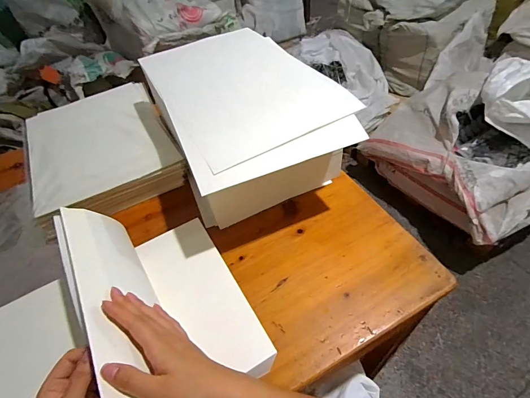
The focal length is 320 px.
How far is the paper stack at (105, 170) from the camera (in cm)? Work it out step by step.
Edge pixels: (33, 211), (181, 154)
Actual span ≈ 34.4 cm
Span in pixels = sqrt((181 - 33)^2 + (211 - 154)^2) = 159 px
Distance = focal length * actual span / span in pixels = 320 * 34.4 / 159 = 69.2 cm
